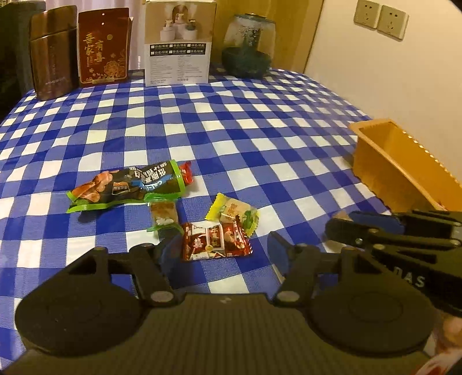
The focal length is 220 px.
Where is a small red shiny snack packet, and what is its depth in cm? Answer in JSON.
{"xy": [223, 240], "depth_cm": 15.7}
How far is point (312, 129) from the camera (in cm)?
33.6
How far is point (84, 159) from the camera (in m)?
0.207
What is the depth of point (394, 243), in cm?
9.5
